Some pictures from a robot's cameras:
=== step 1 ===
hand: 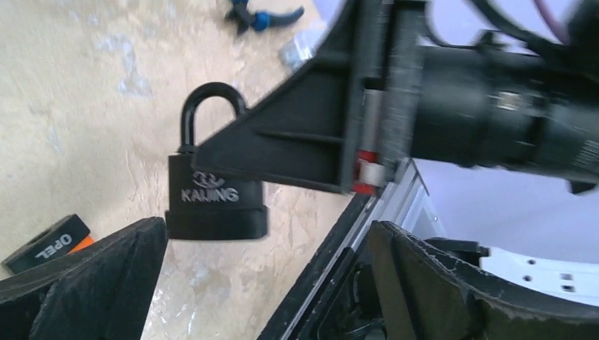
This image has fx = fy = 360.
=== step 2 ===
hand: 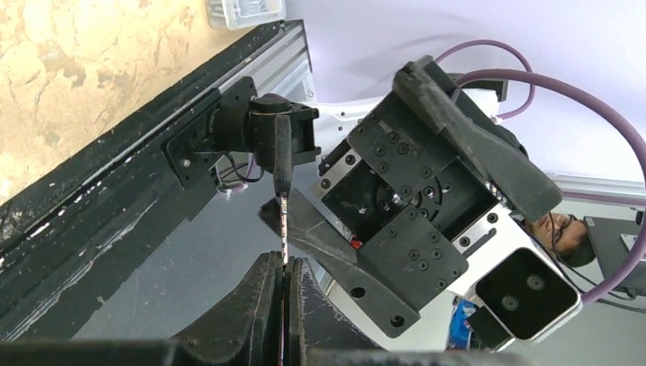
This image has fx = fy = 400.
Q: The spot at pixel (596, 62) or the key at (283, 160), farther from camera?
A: spot at pixel (596, 62)
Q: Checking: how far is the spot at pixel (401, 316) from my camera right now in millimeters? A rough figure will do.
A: 211
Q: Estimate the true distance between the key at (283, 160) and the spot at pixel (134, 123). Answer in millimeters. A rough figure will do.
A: 365
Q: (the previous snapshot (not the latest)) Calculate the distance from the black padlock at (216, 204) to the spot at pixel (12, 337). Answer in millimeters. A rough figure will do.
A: 129
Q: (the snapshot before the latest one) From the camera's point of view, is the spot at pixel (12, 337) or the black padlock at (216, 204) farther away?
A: black padlock at (216, 204)
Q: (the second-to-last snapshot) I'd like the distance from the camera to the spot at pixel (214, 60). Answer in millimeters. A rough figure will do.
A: 373
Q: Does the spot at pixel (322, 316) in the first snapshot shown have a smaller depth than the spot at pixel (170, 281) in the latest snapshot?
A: yes
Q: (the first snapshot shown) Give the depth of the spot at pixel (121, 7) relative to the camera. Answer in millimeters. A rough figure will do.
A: 305
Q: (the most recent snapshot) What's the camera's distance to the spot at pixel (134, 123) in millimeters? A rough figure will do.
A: 433
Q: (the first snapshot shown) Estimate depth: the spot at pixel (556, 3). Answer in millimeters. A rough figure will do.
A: 448
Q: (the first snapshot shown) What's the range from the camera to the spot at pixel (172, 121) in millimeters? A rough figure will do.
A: 318
